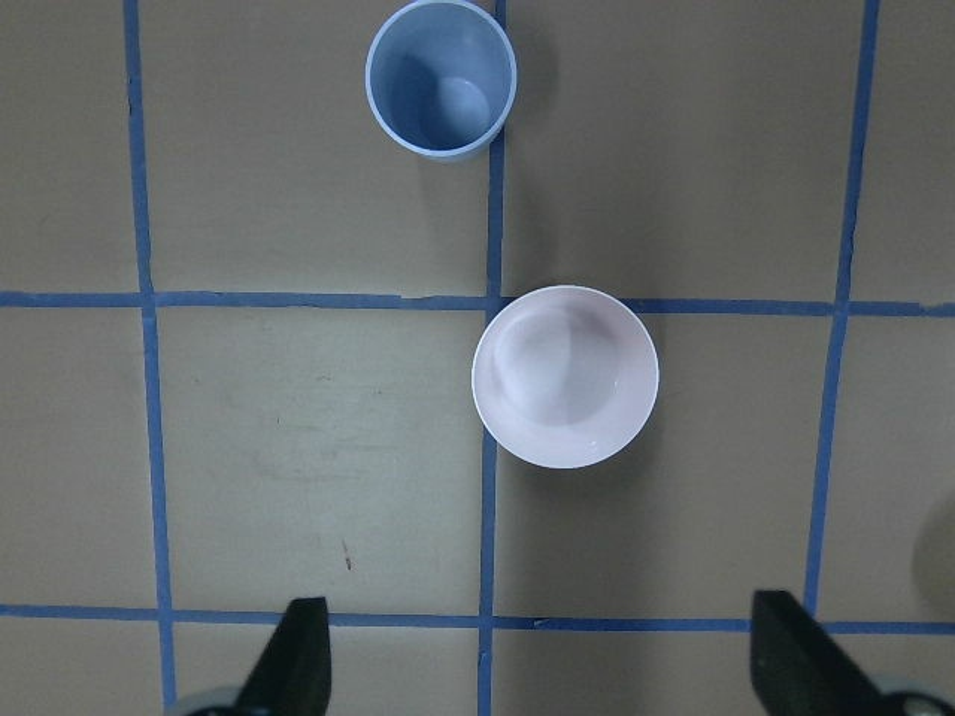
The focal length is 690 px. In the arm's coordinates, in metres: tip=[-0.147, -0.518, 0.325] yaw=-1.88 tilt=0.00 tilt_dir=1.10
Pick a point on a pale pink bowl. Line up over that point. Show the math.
Pale pink bowl: at (564, 376)
Where the gripper would land: (503, 390)
Gap right in the image ≈ 0.042 m
Gap up in the image ≈ 0.008 m
Image right, in the arm's axes = (cos(yaw), sin(yaw)) = (cos(-1.88), sin(-1.88)) = (-0.304, -0.953)
Image up, in the arm's axes = (-sin(yaw), cos(yaw)) = (0.953, -0.304)
Move = gap right * image right + gap up * image up = 0.042 * (-0.304, -0.953) + 0.008 * (0.953, -0.304) = (-0.005, -0.042) m
Target = tip + move = (-0.147, -0.518) + (-0.005, -0.042) = (-0.152, -0.560) m
Length of the move = sqrt((-0.005)^2 + (-0.042)^2) = 0.042 m
Lined up already (within 0.02 m)? 0.042 >= 0.02, so no
